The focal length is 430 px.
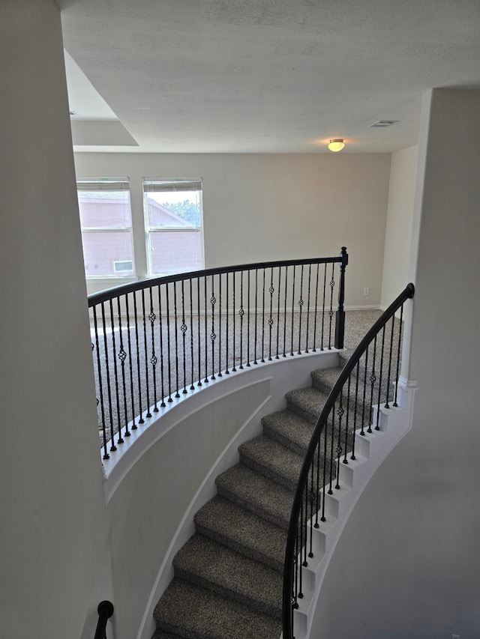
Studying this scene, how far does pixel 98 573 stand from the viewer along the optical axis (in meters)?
2.07

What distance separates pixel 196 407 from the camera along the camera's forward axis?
348cm

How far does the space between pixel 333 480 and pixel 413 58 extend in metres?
2.91

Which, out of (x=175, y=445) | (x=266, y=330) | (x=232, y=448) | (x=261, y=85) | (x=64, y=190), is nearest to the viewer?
(x=64, y=190)

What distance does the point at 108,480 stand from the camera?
2275 millimetres

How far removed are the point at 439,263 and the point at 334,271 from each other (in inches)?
115

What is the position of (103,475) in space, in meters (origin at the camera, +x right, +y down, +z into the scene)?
(-0.71, 0.82, 2.23)

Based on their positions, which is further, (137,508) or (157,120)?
(157,120)

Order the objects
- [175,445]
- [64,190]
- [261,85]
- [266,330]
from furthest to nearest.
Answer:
[266,330] > [175,445] > [261,85] > [64,190]

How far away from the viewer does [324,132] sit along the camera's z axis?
4242 millimetres

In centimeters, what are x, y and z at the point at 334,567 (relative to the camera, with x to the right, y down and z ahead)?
(70, 185, 317)

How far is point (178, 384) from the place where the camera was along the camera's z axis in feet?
11.9

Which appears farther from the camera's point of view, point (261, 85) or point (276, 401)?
point (276, 401)

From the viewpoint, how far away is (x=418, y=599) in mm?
3689

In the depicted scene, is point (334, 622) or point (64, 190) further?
point (334, 622)

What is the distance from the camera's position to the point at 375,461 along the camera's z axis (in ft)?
10.8

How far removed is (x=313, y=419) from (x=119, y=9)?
3.44 metres

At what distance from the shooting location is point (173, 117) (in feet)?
11.6

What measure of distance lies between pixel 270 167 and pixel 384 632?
207 inches

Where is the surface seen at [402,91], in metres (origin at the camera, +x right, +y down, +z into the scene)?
(1.09, -1.54, 2.87)

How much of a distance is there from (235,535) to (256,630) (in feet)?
2.16

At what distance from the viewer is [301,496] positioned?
248 cm

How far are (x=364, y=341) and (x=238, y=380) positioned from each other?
1353 mm
